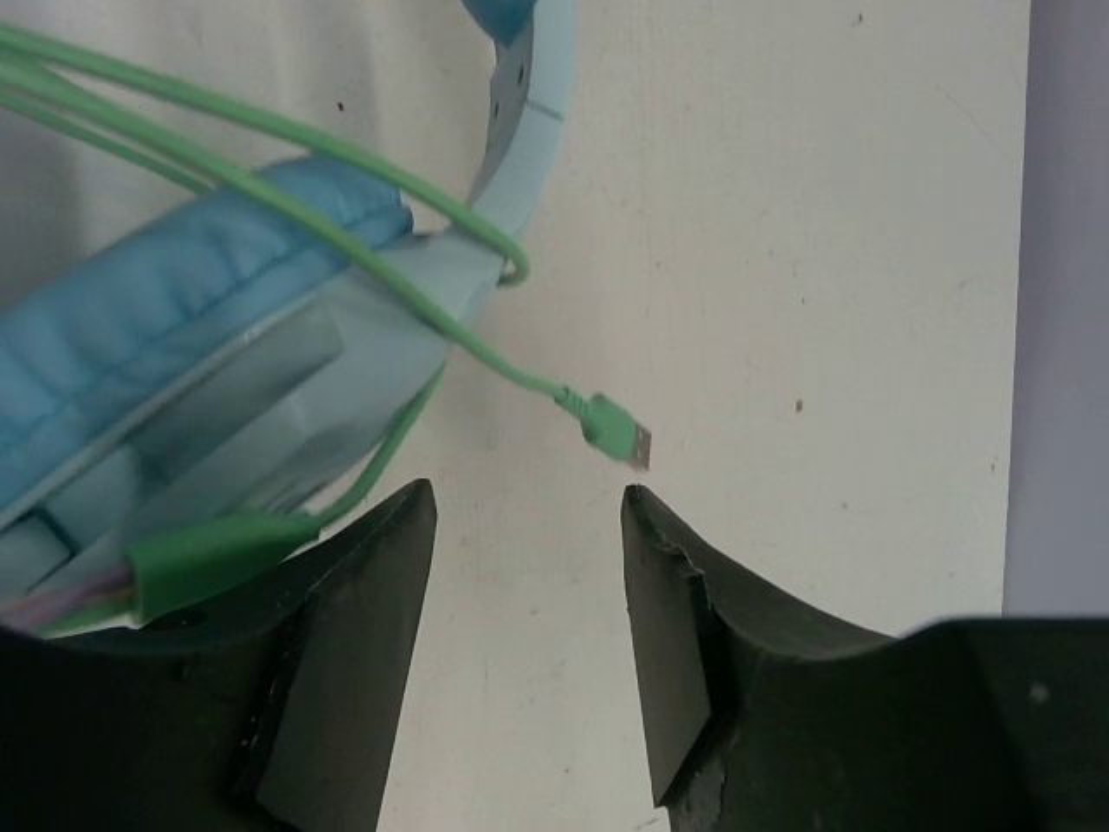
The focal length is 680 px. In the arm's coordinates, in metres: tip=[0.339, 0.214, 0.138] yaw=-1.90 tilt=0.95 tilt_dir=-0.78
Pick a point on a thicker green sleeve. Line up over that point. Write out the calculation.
Thicker green sleeve: at (208, 553)
Spot straight below the gripper: (369, 450)
Offset right in the image: about -0.065 m
Offset up in the image: about 0.001 m
Image right, in the arm's axes = (cos(yaw), sin(yaw)) = (cos(-1.90), sin(-1.90)) = (-0.323, -0.946)
Image up, in the arm's axes = (-sin(yaw), cos(yaw)) = (0.946, -0.323)
Move = offset right * image right + offset up * image up = -0.065 * (-0.323, -0.946) + 0.001 * (0.946, -0.323) = (0.022, 0.061) m
Target = tip + move = (0.339, 0.214) + (0.022, 0.061) = (0.361, 0.275) m
Distance to move = sqrt(0.022^2 + 0.061^2) = 0.065 m
Lined up before moving (within 0.02 m)? 0.065 >= 0.02, so no
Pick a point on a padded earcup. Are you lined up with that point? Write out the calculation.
Padded earcup: at (156, 349)
Spot straight below the gripper: (369, 450)
Offset right in the image: about -0.070 m
Offset up in the image: about 0.031 m
Image right, in the arm's axes = (cos(yaw), sin(yaw)) = (cos(-1.90), sin(-1.90)) = (-0.323, -0.946)
Image up, in the arm's axes = (-sin(yaw), cos(yaw)) = (0.946, -0.323)
Move = offset right * image right + offset up * image up = -0.070 * (-0.323, -0.946) + 0.031 * (0.946, -0.323) = (0.052, 0.056) m
Target = tip + move = (0.339, 0.214) + (0.052, 0.056) = (0.391, 0.270) m
Distance to move = sqrt(0.052^2 + 0.056^2) = 0.076 m
Lined up (within 0.02 m)? 0.076 >= 0.02, so no
